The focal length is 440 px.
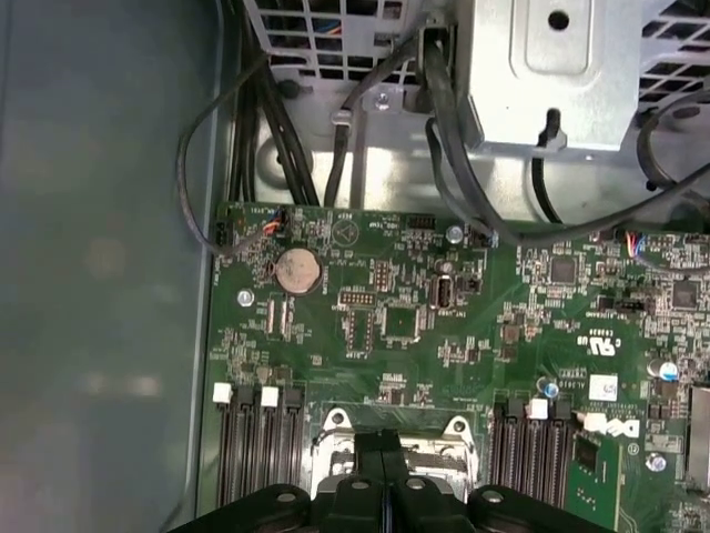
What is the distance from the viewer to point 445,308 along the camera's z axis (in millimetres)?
191

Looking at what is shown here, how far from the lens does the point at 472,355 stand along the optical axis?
203 mm

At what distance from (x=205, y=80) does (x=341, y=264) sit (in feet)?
0.321

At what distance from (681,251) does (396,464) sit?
174 millimetres

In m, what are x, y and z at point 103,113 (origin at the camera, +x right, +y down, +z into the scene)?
(-0.066, -0.042, 0.116)

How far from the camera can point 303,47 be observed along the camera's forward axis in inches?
7.18

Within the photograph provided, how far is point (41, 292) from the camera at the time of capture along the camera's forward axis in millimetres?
97

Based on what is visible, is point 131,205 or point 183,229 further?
point 183,229

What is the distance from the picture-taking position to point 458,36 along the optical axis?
0.135 m

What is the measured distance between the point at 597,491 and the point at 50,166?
21.8 centimetres

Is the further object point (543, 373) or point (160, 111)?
point (543, 373)

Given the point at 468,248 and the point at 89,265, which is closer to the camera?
the point at 89,265

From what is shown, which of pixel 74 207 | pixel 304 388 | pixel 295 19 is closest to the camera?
pixel 74 207

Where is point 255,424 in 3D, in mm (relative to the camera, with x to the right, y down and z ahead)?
(-44, 69, 199)

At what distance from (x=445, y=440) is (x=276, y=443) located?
76mm

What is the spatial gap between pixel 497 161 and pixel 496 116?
0.102 metres

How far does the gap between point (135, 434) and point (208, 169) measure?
0.367 feet

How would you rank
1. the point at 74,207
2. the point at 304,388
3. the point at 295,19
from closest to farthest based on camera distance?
the point at 74,207
the point at 295,19
the point at 304,388

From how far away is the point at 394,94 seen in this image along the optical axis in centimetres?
21.6

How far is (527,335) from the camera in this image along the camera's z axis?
0.203 metres

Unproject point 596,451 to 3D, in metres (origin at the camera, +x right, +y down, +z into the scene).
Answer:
(0.101, 0.074, 0.180)

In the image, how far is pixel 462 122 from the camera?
13.5 centimetres

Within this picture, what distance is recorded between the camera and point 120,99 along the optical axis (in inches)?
4.87
